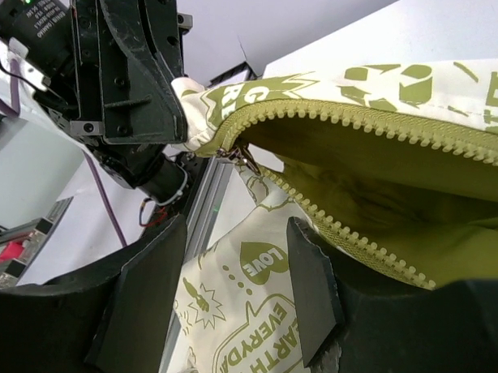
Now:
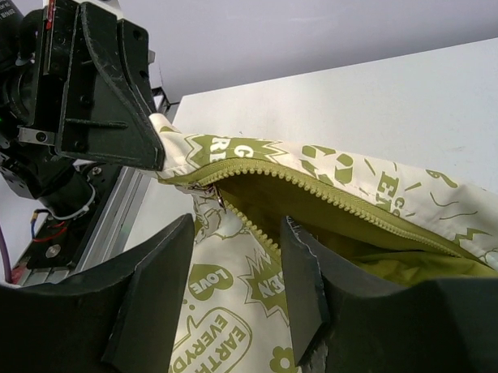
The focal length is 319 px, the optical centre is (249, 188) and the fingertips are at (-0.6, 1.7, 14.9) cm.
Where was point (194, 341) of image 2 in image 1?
[251, 332]
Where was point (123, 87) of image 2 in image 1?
[144, 57]
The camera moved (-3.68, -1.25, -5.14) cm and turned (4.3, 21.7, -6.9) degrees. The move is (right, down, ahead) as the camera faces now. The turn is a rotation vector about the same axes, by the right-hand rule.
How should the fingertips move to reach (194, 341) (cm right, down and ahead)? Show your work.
In image 1: (251, 332)
Lens distortion: small
Corrected for the turn = (251, 332) rotated by (-4.3, -21.7, 6.9) degrees = (100, 367)
Disparity in x = 100 − 194 = -94 px
Pixels from centre = 100 − 249 = -149 px
Depth = (focal length × move right − pixels from centre × move ahead) ÷ disparity = (319 × (-3.68) − (-149) × (-5.14)) ÷ (-94) = (-1173.92 − 765.86) ÷ (-94) = -1939.78 ÷ (-94) = 20.6 cm
Right of the camera = (x − centre x) × depth ÷ focal length = (194 − 249) × 20.6 ÷ 319 = -3.6 cm
Down from the camera = (y − centre y) × depth ÷ focal length = (341 − 188) × 20.6 ÷ 319 = 9.9 cm
Offset = (right, down, depth) − fingertips = (-3.6, 9.9, 20.6) − (-0.6, 1.7, 14.9) = (-3.0, 8.2, 5.7) cm
Between the fingers? no
